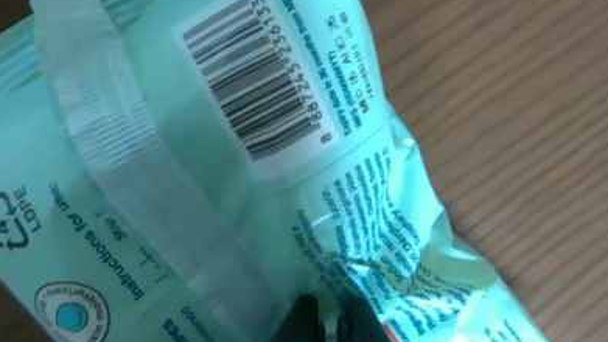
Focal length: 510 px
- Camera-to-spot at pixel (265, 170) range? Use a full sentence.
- Measured from the camera, the spot at pixel (265, 170) is 3.8 in away.
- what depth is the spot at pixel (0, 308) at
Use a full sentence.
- The camera depth at the spot at pixel (0, 308) is 3.9 in.
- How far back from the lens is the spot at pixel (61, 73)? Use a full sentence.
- Looking through the camera, the spot at pixel (61, 73) is about 3.6 in away.
